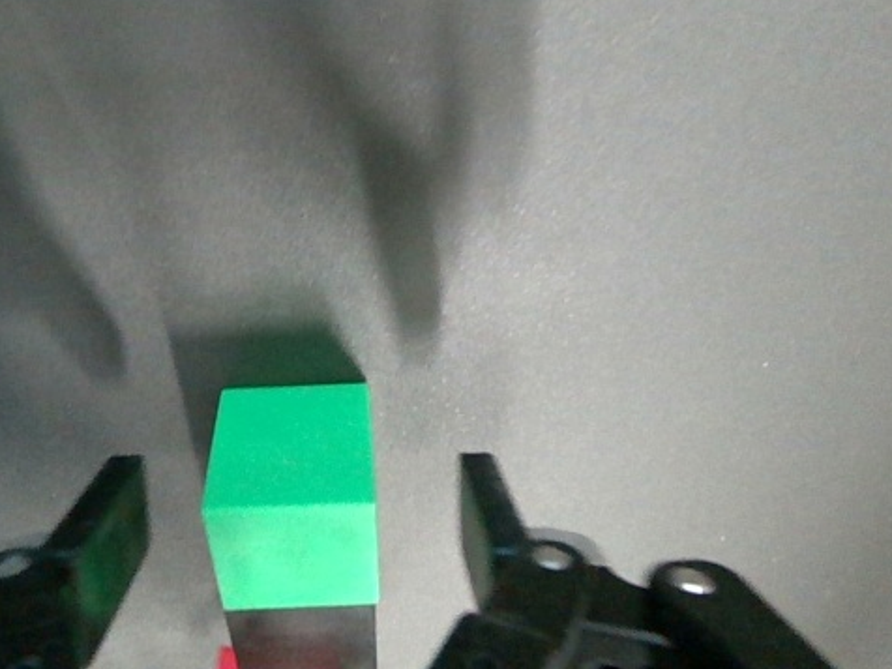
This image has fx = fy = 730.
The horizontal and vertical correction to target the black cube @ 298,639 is 0 cm to the left and 3 cm down.
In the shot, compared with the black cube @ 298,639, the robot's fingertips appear higher.
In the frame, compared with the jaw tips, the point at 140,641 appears lower.
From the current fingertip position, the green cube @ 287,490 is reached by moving 0 cm to the left, 2 cm up and 2 cm back.
